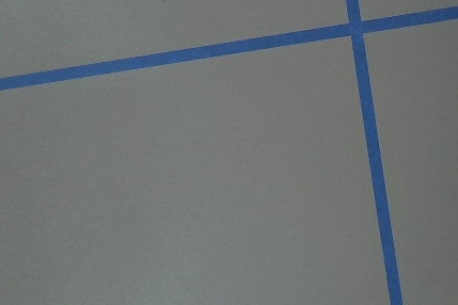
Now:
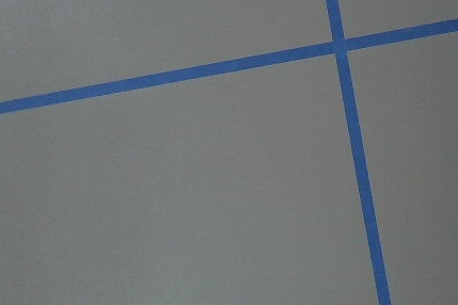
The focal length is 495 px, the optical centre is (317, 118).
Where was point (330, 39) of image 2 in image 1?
[346, 21]
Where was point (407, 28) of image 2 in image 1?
[426, 11]
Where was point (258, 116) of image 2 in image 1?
[270, 99]
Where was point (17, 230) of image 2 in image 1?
[19, 210]
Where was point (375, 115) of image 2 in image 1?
[390, 101]
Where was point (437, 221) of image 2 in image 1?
[451, 211]
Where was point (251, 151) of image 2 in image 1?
[261, 135]
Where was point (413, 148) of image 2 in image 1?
[429, 136]
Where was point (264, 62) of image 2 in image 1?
[277, 43]
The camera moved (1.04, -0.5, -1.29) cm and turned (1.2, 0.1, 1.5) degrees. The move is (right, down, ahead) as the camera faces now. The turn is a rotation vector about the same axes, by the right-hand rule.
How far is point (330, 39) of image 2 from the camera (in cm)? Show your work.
In image 1: (346, 21)
Lens distortion: small
Without the rotation = (346, 21) rotated by (-1.2, -0.1, -1.5) degrees = (343, 31)
Parallax in x = 343 - 330 = 13 px
Pixels from centre = 343 - 317 = 26 px
Depth = (focal length * move right - pixels from centre * move ahead) / parallax = (495 * 1.04 - 26 * (-1.29)) / 13 = (514.8 - (-33.54)) / 13 = 548.34 / 13 = 42.2 cm
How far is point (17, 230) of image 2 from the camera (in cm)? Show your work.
In image 1: (19, 210)
Lens distortion: small
Without the rotation = (19, 210) rotated by (-1.2, -0.1, -1.5) degrees = (19, 229)
Parallax in x = 19 - 17 = 2 px, too small to triangulate
Estimated depth: about 44.4 cm
